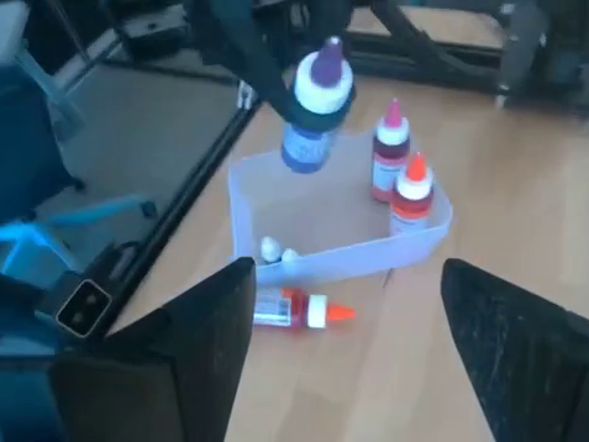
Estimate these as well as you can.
**Question:** Figure out whether the tray at (336,251) or the spot at pixel (203,269) is nearer the camera. Answer in a sentence.
**Answer:** Comparing the spot at pixel (203,269) with the tray at (336,251), the nearer to the camera is the tray at (336,251).

**Question:** Compute the depth of the spot at pixel (350,132) in camera coordinates. Measure in cm. Answer in a sentence.
**Answer:** The spot at pixel (350,132) is at a depth of 50.0 cm.

**Question:** Relative to the camera, is the spot at pixel (504,185) farther off than the spot at pixel (161,131)?
**Answer:** no

